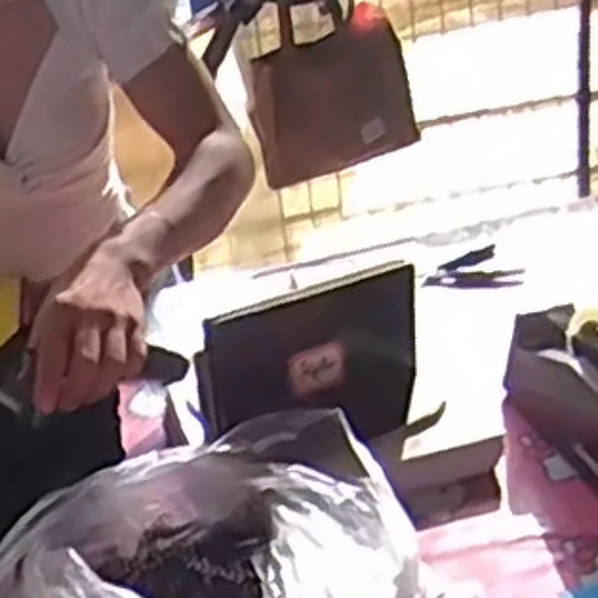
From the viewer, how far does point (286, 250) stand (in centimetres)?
209.4

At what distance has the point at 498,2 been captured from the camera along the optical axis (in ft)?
6.71

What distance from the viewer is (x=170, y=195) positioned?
1042 mm

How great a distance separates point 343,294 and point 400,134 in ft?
3.40

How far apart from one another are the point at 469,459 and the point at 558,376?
105 mm

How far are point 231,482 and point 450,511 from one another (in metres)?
0.20

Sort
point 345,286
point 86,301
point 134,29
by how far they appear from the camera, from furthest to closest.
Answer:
1. point 134,29
2. point 345,286
3. point 86,301

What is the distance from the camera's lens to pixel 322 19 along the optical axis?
188.7 cm

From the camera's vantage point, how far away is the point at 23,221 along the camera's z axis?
45.02 inches

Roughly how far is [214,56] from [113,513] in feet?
3.89

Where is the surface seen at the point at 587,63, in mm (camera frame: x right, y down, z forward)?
(554, -451, 2152)

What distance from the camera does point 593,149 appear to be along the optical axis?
2.29 m

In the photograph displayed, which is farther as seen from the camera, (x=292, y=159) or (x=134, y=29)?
(x=292, y=159)

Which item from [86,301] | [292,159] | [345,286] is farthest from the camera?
[292,159]

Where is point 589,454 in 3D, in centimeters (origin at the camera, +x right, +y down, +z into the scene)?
(23.6, 12.6, 90.8)

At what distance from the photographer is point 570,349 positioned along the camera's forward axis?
96.5cm

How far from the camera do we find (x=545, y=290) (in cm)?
131.6

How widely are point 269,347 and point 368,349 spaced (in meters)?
0.10

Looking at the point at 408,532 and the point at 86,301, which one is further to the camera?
the point at 86,301

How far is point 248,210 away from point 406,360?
1068mm

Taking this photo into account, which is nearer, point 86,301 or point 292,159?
point 86,301

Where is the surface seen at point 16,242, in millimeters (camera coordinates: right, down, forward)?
(-296, -59, 1165)

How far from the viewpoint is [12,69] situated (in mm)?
1034
